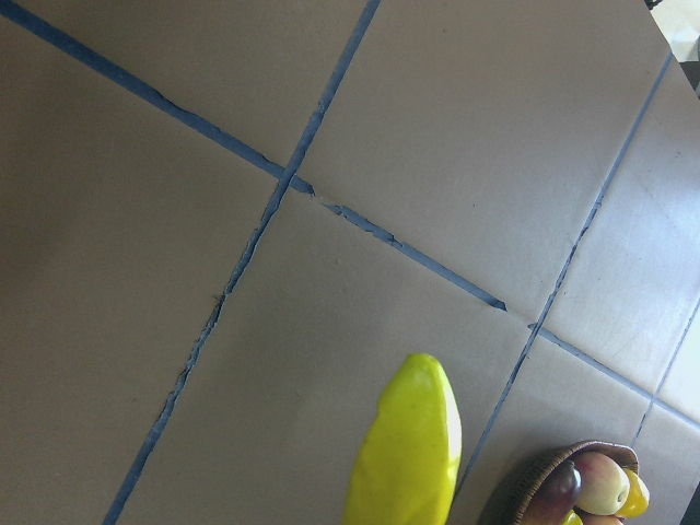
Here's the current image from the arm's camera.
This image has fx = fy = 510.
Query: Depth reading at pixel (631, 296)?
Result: 74 cm
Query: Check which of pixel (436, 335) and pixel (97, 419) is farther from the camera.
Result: pixel (436, 335)
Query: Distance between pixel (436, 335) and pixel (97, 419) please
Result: 33 cm
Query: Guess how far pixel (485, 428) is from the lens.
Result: 63 cm
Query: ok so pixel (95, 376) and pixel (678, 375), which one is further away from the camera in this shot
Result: pixel (678, 375)
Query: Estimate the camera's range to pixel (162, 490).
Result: 41 cm
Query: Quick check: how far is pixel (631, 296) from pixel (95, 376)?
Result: 71 cm
